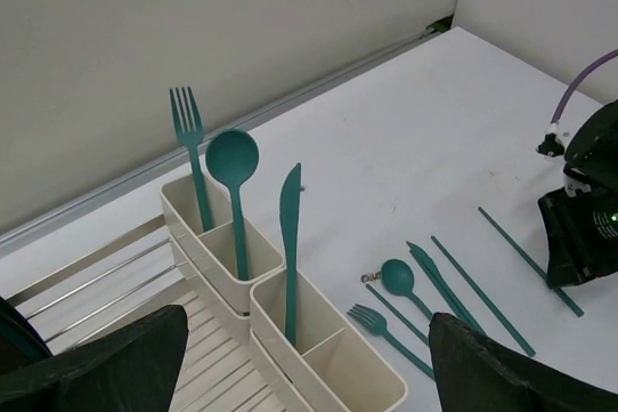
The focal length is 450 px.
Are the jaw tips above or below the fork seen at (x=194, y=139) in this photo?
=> below
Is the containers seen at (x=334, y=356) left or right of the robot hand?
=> right
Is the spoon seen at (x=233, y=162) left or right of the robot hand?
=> left
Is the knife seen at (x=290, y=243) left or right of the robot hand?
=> left
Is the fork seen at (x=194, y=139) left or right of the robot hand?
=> left
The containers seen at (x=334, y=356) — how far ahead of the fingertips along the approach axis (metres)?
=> 0.081
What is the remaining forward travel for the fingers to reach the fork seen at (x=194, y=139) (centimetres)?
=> 24.3
